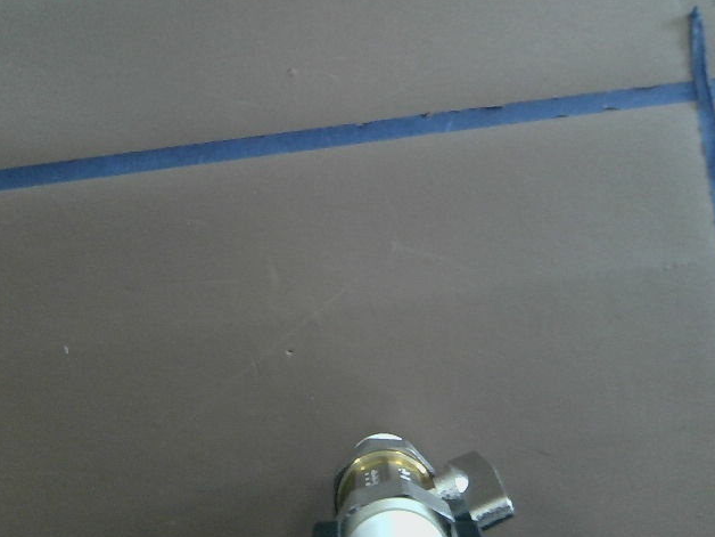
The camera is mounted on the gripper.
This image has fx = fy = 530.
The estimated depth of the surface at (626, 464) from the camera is 246 mm.
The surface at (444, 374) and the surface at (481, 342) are 23 mm apart.
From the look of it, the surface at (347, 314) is 247 mm from the camera.
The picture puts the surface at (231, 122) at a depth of 250 mm.
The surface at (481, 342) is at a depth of 247 mm.
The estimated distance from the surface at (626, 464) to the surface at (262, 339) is 180 mm.
